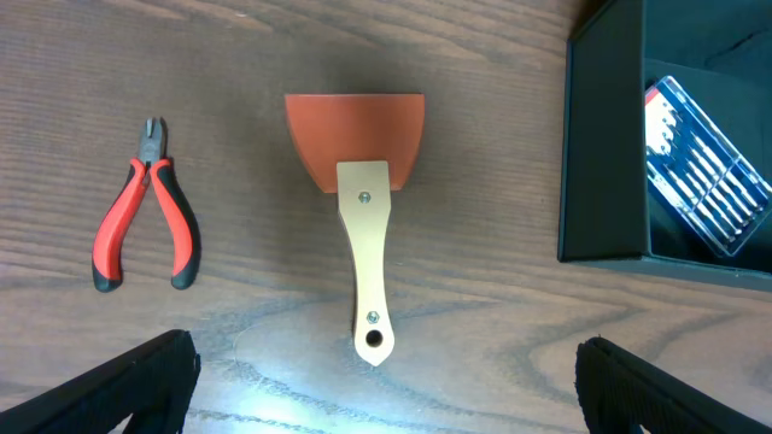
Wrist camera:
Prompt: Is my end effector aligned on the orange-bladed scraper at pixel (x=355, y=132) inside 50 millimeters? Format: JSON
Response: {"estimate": true}

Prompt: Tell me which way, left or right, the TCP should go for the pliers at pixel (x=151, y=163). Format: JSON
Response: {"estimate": "left"}

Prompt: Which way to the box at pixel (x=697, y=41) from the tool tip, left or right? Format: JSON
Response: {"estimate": "right"}

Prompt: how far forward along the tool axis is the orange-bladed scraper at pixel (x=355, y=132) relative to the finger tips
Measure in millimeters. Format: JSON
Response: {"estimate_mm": 193}

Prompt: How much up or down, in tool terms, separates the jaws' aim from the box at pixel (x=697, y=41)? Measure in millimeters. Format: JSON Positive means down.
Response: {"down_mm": -63}

